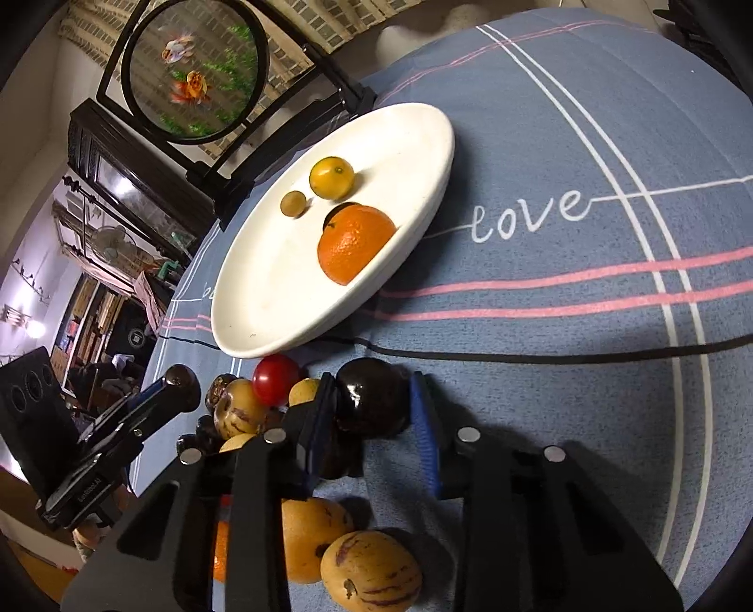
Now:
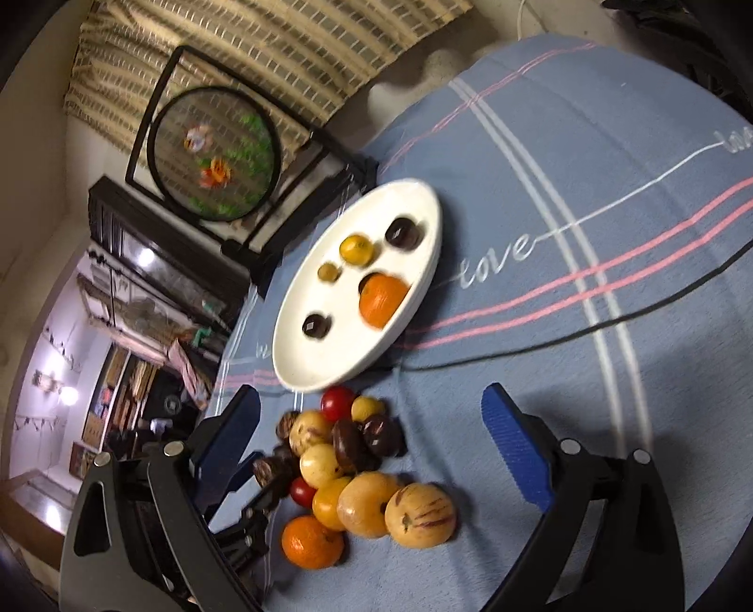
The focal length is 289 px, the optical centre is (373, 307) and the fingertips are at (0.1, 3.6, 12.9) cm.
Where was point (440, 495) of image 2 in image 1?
[404, 561]
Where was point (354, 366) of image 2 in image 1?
[302, 332]
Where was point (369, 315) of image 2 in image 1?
[331, 260]
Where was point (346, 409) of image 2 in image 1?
[283, 390]
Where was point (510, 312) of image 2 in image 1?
[548, 294]
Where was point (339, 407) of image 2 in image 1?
[275, 386]
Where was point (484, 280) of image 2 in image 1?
[509, 238]
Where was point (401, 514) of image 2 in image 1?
[343, 576]
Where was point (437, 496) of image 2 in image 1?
[399, 563]
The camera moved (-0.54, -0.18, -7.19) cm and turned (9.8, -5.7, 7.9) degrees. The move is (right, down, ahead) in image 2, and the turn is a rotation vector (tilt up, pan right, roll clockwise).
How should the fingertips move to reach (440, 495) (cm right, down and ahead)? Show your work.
Match in image 1: (404, 561)
Lens distortion: too large to triangulate
Estimated depth ≈ 12.6 cm
Right of the camera ≈ 3.5 cm
Down from the camera ≈ 9.9 cm
Offset = (right, down, depth) − fingertips = (3.5, 9.9, 12.6) − (0.1, 3.6, 12.9) = (3.4, 6.3, -0.3) cm
If I closed now, would that point be between the fingertips? no
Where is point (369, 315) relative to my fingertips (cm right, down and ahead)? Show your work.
Match in image 1: (331, 260)
Lens distortion: too large to triangulate
Estimated depth ≈ 22.1 cm
Right of the camera = (x − centre x) × depth / focal length = (369 − 373) × 22.1 / 289 = -0.3 cm
Down from the camera = (y − centre y) × depth / focal length = (315 − 307) × 22.1 / 289 = 0.6 cm
Offset = (right, down, depth) − fingertips = (-0.3, 0.6, 22.1) − (0.1, 3.6, 12.9) = (-0.4, -3.0, 9.2) cm
If I closed now, would that point be between the fingertips? no
